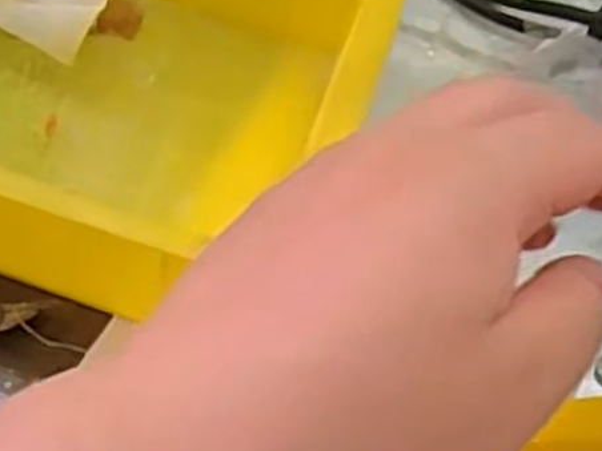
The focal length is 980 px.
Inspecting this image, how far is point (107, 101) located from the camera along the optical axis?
0.40 m

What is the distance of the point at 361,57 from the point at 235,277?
16.8cm

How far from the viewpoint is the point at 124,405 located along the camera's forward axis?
18.9 centimetres

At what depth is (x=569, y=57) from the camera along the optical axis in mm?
446

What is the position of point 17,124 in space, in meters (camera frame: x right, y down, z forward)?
(-0.114, -0.041, 0.383)

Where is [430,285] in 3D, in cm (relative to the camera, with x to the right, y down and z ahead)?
(2.3, 1.1, 17.7)

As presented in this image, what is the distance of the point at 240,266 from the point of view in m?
0.20

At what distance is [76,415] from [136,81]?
243mm

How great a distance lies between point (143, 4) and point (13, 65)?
6.8cm

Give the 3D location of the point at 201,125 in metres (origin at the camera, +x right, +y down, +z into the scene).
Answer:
(-0.041, -0.041, 0.401)

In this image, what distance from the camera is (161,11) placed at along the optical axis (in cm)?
43.3

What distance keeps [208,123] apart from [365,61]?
81 mm

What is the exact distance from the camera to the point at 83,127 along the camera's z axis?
390 millimetres

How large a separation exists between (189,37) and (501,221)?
10.64 inches

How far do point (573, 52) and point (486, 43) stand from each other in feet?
0.12

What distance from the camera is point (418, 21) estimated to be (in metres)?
0.45

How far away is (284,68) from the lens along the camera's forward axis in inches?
16.51

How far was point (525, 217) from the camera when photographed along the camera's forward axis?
192 mm
